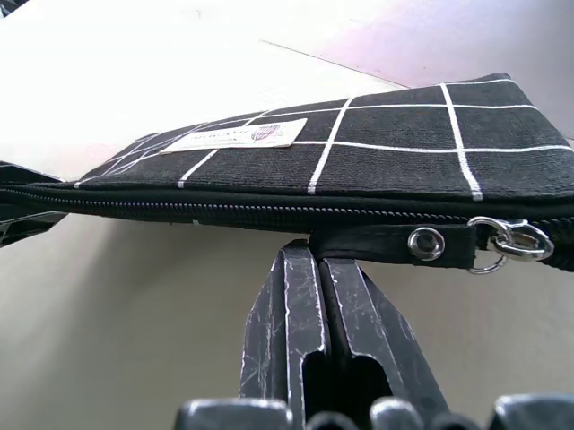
> Tell me how far into the scene the spot at pixel x=182, y=147 sits, measured from the camera. Give it in centimetres.
14.8 cm.
> farther from camera: the spot at pixel x=134, y=74 than the spot at pixel x=419, y=167? Write 1 for yes and 0 for no.
1
> Compared with the spot at pixel x=407, y=37, is the spot at pixel x=185, y=86 farther from the camera? Write 1 for yes and 0 for no.
1
> From where the camera is, is the spot at pixel x=419, y=217 the more distant one compared to the spot at pixel x=72, y=26? Write 1 for yes and 0 for no.
0
> Say how far the spot at pixel x=419, y=217 is from the spot at pixel x=185, y=86. Give it in centimetres.
22.5 cm.
